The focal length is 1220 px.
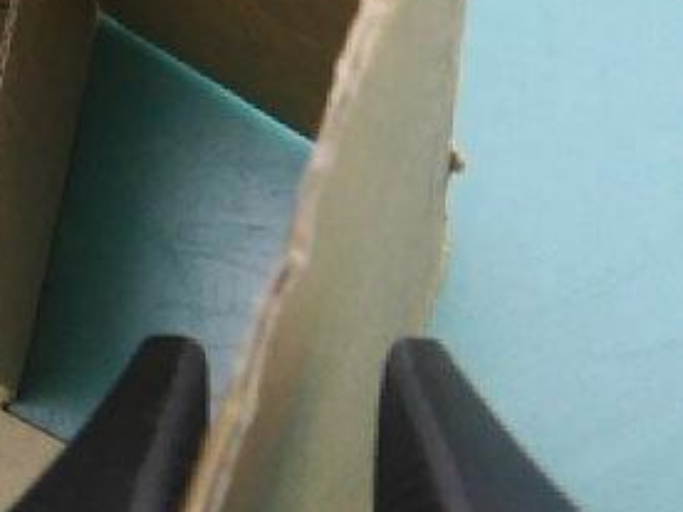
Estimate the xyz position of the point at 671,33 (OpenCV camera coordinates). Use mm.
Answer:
(80, -54, 299)

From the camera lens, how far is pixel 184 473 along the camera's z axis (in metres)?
0.101

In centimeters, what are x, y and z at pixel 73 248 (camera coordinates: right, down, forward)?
(-6.5, -0.2, 29.3)

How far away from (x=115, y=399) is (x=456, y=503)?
0.031m

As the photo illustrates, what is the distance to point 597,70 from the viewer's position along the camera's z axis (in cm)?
29.8

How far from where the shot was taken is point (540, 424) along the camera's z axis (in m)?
0.282

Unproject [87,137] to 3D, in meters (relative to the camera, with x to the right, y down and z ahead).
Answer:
(-0.063, -0.029, 0.299)

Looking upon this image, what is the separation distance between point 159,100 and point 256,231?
4.2cm

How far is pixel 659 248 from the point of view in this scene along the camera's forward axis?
0.289 meters

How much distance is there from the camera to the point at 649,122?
0.295 m

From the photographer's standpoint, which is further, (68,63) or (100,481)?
(68,63)

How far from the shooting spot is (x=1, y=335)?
10.16 inches

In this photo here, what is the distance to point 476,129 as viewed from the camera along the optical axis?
0.296m

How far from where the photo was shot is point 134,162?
29.7cm

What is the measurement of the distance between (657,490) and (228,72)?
133 millimetres

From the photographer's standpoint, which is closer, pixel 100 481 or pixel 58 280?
pixel 100 481

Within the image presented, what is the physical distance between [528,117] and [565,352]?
0.056 meters

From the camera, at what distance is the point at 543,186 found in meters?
0.293

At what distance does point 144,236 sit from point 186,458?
0.196 metres
